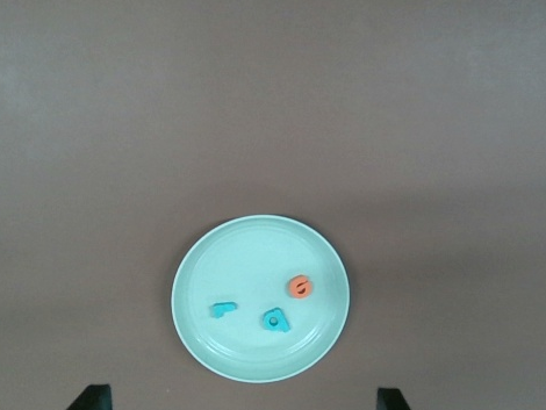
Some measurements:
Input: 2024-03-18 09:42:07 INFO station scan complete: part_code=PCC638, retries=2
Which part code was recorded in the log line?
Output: PCC638
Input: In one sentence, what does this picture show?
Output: It shows a light turquoise plate holding a few small blue and orange pieces on a plain brownish-grey surface.
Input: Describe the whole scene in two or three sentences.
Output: A round, pale turquoise plate sits on a plain brownish-grey surface. On it are three small pieces, two blue and one orange. Two dark gripper tips show at the bottom edge of the photo.
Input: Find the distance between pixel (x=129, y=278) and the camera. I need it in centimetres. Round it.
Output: 50
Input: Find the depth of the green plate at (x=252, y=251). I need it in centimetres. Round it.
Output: 50
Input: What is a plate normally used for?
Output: Serving or holding food
